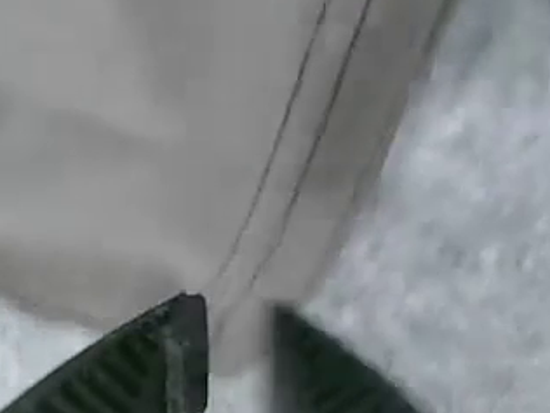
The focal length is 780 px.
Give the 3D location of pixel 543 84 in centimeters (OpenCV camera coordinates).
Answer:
(5.9, -2.7, 17.3)

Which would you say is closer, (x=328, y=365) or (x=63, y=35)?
(x=328, y=365)

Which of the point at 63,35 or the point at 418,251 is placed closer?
the point at 63,35

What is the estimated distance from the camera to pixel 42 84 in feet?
0.524

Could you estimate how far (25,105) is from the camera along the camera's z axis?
0.162 metres

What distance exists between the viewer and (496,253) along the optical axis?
193 mm

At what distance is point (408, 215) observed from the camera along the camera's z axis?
0.620ft

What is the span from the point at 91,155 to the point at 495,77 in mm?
89

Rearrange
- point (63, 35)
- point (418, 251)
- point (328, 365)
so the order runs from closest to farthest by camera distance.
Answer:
point (328, 365) → point (63, 35) → point (418, 251)

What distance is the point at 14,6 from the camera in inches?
6.04

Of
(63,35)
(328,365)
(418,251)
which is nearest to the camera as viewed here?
(328,365)

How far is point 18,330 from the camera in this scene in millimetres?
206

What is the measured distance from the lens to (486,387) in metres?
0.213

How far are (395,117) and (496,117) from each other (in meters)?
0.023

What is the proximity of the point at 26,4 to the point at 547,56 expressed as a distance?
109 millimetres

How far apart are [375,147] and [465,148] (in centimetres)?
2.2

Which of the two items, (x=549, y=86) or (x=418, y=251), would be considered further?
(x=418, y=251)

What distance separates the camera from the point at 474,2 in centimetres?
16.5

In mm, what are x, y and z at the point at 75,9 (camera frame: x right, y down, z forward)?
(-39, -39, 153)

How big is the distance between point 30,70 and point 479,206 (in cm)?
10.6

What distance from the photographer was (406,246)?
193 mm

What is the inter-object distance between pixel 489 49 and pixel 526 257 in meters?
0.054

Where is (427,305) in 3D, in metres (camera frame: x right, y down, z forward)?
(0.039, 0.025, 0.201)
